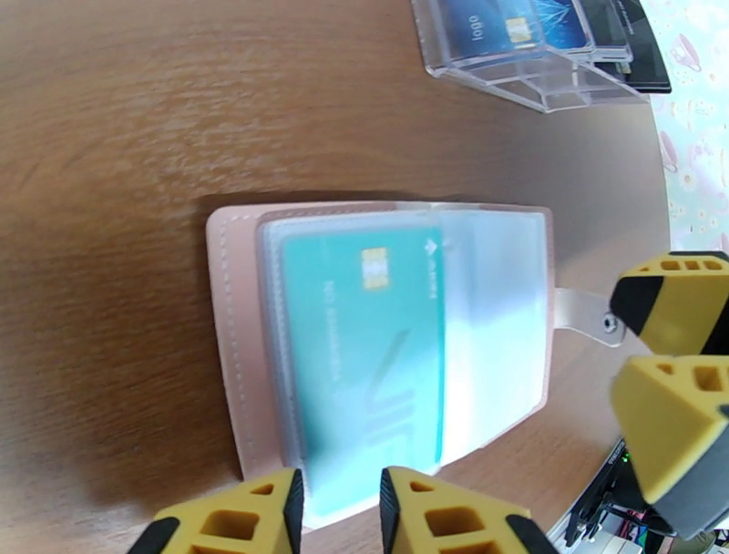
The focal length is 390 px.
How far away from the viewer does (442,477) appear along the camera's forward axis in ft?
0.480

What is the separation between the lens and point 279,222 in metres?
0.095

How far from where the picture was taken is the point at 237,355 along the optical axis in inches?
3.73

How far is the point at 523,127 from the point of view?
15.6 centimetres

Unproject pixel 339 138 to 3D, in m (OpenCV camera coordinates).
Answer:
(-0.002, -0.044, 0.109)

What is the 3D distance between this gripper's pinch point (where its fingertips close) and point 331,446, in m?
0.016

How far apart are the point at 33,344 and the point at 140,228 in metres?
0.043

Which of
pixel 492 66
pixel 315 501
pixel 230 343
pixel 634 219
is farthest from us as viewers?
pixel 634 219

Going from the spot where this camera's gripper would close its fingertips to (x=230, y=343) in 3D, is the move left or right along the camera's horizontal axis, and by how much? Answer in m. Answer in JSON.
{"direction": "left", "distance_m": 0.032}

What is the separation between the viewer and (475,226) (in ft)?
0.432

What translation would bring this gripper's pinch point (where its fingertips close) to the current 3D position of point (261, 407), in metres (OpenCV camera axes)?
(-0.025, -0.016, 0.008)

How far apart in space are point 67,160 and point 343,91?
83mm

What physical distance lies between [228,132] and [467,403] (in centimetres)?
12.4

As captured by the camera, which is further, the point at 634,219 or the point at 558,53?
the point at 634,219

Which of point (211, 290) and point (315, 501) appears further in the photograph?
point (211, 290)

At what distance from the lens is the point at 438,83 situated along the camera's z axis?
0.418ft

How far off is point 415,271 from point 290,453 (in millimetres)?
65

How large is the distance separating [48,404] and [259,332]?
0.063 meters

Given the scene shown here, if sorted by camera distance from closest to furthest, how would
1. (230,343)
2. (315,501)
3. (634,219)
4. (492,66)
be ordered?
(315,501)
(230,343)
(492,66)
(634,219)

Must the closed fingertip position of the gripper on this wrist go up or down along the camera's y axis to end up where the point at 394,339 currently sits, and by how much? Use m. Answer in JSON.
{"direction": "up", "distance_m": 0.033}

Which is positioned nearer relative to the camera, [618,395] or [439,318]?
[618,395]

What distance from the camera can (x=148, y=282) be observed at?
0.086m

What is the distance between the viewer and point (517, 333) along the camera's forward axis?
0.500 feet

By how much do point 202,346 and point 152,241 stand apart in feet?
0.098

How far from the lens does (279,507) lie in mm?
68

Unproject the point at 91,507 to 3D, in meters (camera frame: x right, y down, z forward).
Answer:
(-0.075, 0.064, 0.077)

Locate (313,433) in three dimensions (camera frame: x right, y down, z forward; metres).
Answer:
(-0.010, 0.041, 0.101)
